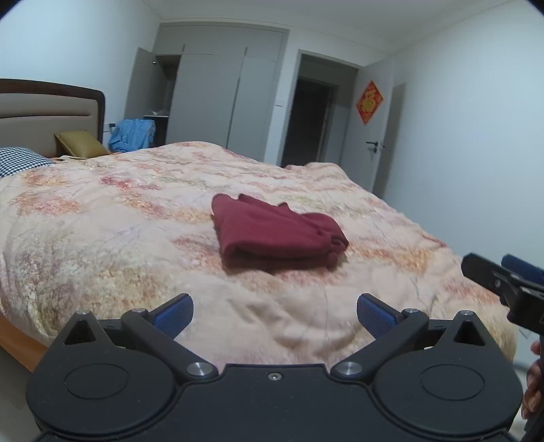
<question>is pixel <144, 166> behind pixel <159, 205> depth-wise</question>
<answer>Yes</answer>
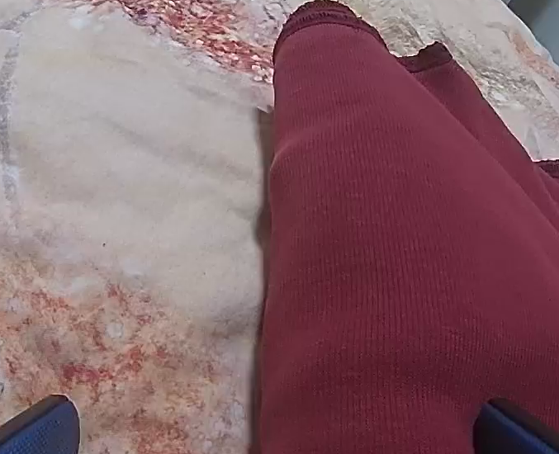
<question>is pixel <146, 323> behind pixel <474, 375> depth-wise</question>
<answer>Yes</answer>
